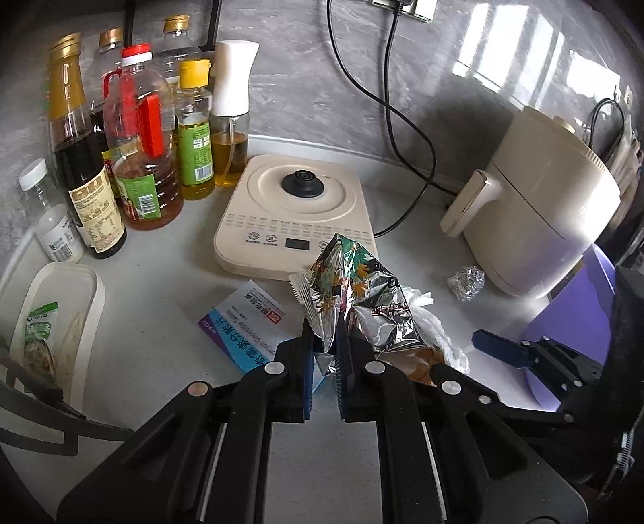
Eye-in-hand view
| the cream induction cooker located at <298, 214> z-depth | 27.8 cm |
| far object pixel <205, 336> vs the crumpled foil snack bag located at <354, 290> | Pixel <205, 336> |
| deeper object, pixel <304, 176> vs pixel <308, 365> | Pixel <304, 176> |
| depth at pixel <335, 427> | 16.3 cm |
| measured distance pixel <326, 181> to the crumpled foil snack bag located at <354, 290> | 24.3 cm |
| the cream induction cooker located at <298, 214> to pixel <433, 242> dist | 20.8 cm |
